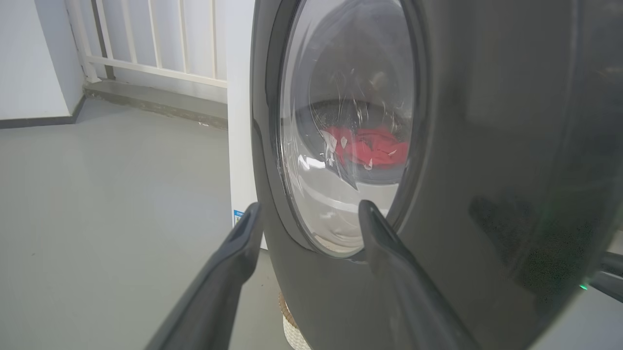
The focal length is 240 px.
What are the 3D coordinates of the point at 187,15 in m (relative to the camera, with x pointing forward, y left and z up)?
(1.053, 0.579, 0.809)

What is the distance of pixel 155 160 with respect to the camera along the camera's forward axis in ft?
3.418

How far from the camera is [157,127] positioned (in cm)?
129.2

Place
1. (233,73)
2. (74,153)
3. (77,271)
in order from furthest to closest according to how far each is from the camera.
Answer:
(74,153) > (77,271) > (233,73)

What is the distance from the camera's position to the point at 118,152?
41.56 inches

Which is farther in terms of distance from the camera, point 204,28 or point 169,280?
point 204,28

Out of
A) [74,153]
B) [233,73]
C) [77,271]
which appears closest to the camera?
[233,73]

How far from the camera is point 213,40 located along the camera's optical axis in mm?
1081

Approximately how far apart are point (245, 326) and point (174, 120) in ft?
4.214

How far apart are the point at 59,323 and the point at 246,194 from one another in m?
0.475

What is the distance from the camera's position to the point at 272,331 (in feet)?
1.737

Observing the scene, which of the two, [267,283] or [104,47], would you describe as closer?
[267,283]

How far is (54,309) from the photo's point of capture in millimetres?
481

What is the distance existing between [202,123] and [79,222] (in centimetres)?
78.3

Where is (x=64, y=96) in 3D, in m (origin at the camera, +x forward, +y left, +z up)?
(1.143, 1.281, 0.484)

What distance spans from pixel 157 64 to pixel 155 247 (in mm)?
1034

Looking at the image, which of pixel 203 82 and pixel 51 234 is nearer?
pixel 51 234

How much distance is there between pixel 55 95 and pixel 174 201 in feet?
3.342

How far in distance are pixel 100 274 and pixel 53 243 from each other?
0.204 m

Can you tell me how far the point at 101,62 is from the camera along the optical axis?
3.997 ft

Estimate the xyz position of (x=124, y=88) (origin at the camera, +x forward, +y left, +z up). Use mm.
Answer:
(1298, 1071, 577)

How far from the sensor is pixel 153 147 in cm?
112.7

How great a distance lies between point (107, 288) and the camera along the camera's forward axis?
54.7 centimetres
